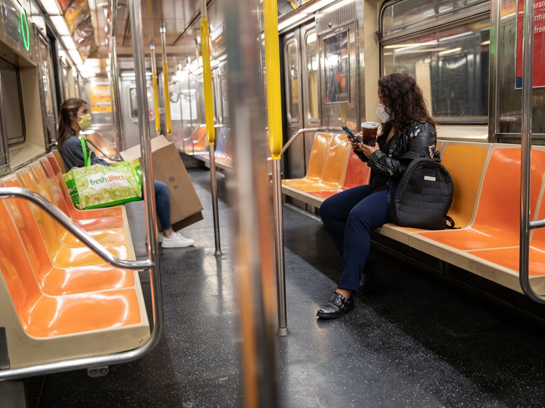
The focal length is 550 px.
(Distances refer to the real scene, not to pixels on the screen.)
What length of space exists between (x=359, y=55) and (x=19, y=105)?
3.35 metres

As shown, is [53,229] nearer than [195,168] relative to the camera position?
Yes

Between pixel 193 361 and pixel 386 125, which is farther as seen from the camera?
pixel 386 125

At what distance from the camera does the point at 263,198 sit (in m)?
0.55

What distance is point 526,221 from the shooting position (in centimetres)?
212

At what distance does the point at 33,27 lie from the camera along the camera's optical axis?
559 cm

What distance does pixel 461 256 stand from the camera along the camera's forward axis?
2696mm

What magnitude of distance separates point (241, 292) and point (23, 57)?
4.77 meters

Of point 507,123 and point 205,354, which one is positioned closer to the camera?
point 205,354

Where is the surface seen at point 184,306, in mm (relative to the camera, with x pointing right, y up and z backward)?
(-562, -658, -3520)

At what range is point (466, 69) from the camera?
3946mm

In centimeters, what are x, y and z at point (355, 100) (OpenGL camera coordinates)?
(79, 99, -530)

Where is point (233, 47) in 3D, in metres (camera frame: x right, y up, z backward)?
(-0.04, 0.15, -0.54)

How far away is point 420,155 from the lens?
332 cm

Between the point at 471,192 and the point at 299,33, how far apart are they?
13.1 feet

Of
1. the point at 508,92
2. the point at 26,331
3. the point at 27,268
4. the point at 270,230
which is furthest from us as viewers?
the point at 508,92

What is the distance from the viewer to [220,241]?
5.32 meters

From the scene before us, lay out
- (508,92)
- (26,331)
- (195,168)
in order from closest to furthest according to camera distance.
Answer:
(26,331)
(508,92)
(195,168)

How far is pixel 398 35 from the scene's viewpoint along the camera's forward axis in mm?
4656

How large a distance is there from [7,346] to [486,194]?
267 cm

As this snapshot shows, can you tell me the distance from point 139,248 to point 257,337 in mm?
4897

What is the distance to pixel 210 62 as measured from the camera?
407 cm

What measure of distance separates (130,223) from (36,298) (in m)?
4.55
